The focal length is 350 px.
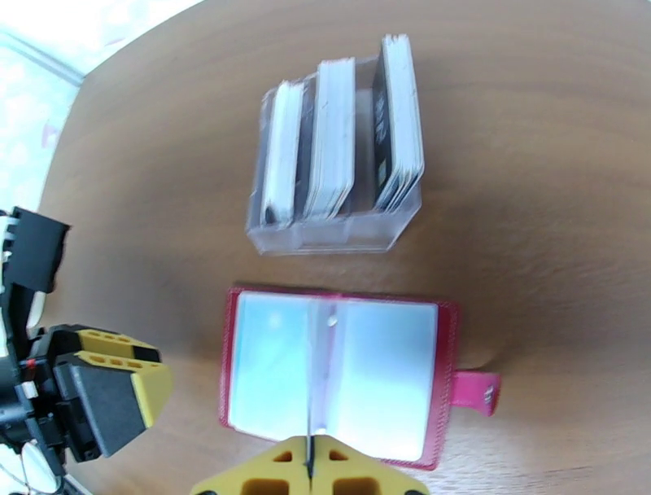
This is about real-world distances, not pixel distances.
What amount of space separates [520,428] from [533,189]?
0.15 m

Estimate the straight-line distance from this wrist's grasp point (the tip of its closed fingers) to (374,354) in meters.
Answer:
0.11

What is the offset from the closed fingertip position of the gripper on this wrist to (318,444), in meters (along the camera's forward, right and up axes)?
(-0.010, -0.003, 0.004)

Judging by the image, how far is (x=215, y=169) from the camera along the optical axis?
0.28 meters

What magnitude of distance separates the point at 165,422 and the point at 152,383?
0.406 feet

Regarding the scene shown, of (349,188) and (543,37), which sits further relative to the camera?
(543,37)

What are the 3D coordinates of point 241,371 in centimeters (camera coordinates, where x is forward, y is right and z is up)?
(22.6, -5.6, -7.1)

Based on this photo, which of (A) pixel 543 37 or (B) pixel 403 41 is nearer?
(B) pixel 403 41

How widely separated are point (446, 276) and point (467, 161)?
0.08 metres

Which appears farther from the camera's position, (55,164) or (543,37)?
(55,164)

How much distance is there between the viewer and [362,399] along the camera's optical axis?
7.78 inches

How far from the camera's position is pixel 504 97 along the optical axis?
19.8cm

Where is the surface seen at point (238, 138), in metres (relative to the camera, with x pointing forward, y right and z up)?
(0.275, -0.072, 0.112)

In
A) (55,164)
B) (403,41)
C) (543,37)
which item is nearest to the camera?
(403,41)

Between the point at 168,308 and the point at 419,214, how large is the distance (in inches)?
8.40

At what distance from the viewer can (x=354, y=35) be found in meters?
0.25

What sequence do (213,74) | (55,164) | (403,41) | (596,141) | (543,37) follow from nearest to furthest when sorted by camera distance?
(403,41), (596,141), (543,37), (213,74), (55,164)

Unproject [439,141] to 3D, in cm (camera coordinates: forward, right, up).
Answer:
(21.1, 8.0, 8.7)

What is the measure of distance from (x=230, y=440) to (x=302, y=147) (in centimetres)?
21.3

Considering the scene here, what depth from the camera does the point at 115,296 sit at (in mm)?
301

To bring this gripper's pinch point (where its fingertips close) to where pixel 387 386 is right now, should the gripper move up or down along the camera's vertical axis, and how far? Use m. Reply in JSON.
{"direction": "down", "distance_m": 0.021}

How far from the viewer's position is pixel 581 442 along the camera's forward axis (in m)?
0.15

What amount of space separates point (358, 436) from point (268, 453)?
0.14m

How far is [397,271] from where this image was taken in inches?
8.26

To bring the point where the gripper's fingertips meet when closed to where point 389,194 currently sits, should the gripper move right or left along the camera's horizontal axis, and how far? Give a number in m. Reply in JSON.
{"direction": "right", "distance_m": 0.029}

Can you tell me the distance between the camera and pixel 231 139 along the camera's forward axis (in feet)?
0.91

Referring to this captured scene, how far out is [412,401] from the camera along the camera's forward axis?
0.19 metres
